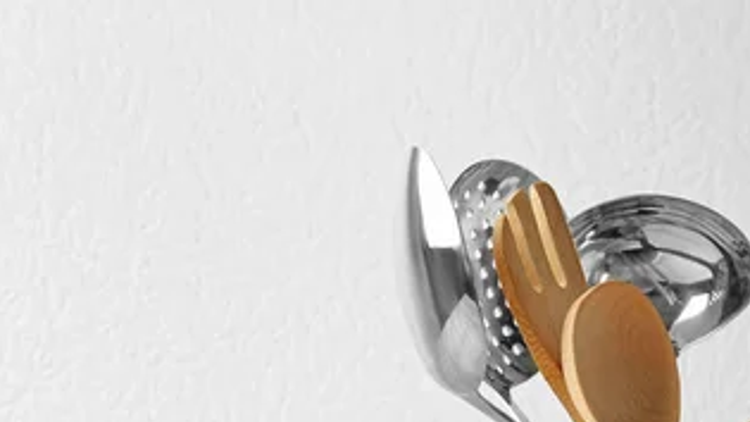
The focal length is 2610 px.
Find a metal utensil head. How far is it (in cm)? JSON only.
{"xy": [439, 284], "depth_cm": 114.8}
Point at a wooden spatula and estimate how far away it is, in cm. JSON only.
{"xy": [541, 327], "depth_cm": 114.4}
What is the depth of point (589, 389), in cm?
110.0
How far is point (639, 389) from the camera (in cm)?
110.6
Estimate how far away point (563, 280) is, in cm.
114.3
